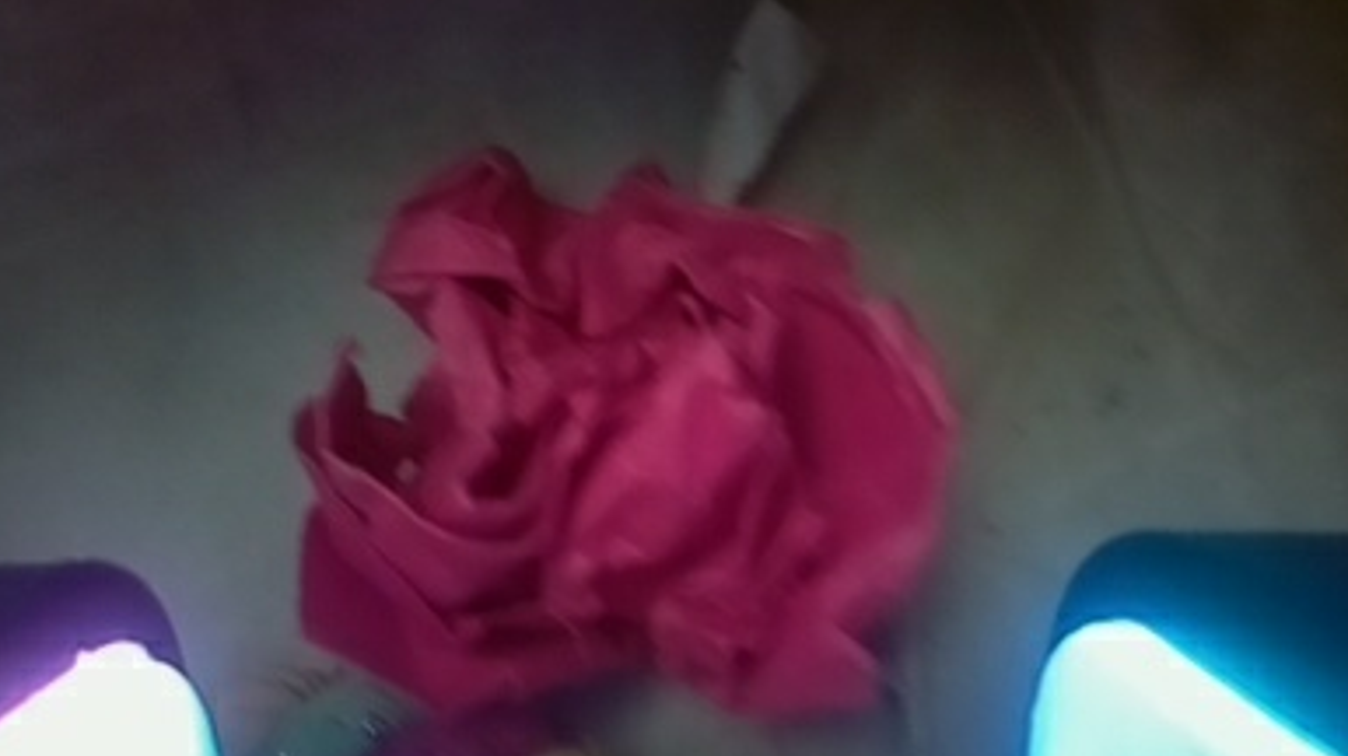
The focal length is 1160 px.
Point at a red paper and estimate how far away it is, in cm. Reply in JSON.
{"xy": [663, 456], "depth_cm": 9.4}
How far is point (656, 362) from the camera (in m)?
0.10
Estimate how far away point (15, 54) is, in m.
0.13
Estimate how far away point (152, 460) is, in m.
0.13
